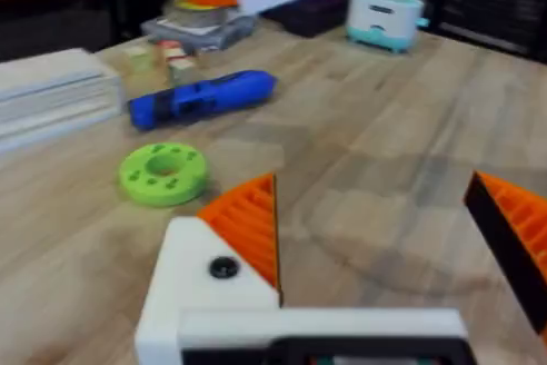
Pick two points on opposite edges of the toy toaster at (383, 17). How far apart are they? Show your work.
Actual size ~ 13.6 cm
Edges: (348, 7), (417, 27)
Size in the image = sqrt((417 - 348)**2 + (27 - 7)**2) = 72 px
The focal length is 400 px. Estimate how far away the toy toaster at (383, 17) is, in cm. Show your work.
Depth = focal length * actual size / size in the image = 400 * 13.6 / 72 = 75.6 cm
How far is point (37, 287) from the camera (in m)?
0.316
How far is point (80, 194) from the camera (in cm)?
40.2
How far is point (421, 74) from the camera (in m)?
0.718
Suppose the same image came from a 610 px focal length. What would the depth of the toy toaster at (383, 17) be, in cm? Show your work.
Depth = focal length * actual size / size in the image = 610 * 13.6 / 72 = 115.2 cm
